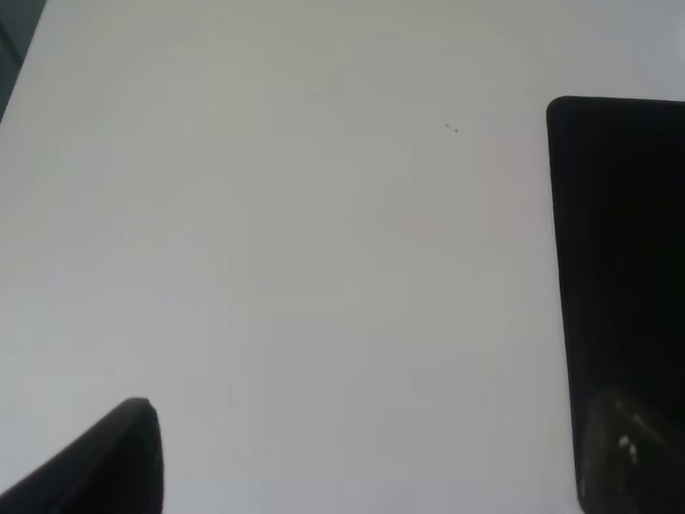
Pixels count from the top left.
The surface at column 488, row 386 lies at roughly 15.9 in from the camera.
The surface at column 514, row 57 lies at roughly 20.7 in from the camera.
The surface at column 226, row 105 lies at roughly 19.4 in from the camera.
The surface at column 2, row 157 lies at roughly 18.3 in from the camera.
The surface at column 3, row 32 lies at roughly 23.5 in from the camera.
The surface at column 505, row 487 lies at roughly 14.8 in from the camera.
